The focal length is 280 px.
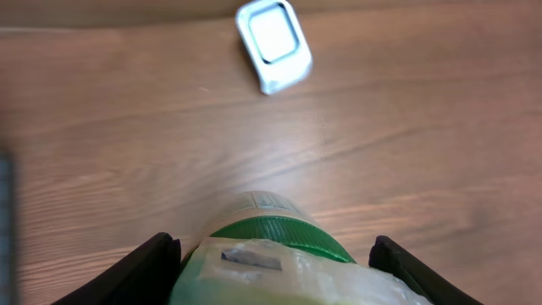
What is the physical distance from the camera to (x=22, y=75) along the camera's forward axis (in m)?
0.45

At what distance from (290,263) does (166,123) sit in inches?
17.23

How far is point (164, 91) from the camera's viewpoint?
1.553 ft

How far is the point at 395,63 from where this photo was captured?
0.53m

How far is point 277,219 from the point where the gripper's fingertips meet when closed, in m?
0.01

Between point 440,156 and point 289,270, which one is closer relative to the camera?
point 289,270

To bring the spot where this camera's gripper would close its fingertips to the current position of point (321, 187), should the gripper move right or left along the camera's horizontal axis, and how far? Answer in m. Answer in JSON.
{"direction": "right", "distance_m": 0.086}

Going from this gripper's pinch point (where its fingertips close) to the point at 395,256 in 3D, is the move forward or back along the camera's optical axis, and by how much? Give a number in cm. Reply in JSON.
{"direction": "back", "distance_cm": 1.7}

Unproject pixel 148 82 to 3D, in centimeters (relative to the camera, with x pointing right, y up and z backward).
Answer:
(-21.2, 12.2, -47.3)

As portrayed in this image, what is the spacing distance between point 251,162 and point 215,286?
15.79 inches

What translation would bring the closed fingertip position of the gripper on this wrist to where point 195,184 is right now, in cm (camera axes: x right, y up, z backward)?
(-12.4, -1.7, -35.6)

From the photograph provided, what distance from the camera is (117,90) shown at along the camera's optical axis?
0.47 m

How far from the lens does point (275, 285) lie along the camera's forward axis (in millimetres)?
68

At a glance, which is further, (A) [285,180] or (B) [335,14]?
(B) [335,14]

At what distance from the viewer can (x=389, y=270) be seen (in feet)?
0.27

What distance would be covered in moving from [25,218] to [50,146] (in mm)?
114

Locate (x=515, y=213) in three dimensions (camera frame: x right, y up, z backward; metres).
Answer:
(0.452, -0.111, -0.505)

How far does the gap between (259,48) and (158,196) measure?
0.931ft

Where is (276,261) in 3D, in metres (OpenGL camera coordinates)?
(0.001, -0.029, -0.074)

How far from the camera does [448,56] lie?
54.9 centimetres

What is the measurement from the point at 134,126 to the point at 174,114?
67mm

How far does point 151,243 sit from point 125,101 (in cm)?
44.9

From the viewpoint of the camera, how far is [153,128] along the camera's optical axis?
46.0 cm

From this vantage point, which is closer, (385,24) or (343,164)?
(343,164)

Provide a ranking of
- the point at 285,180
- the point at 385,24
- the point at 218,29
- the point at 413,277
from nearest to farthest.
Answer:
the point at 413,277
the point at 285,180
the point at 218,29
the point at 385,24

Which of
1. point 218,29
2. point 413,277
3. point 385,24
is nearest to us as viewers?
point 413,277

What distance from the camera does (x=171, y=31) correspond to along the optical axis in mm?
494
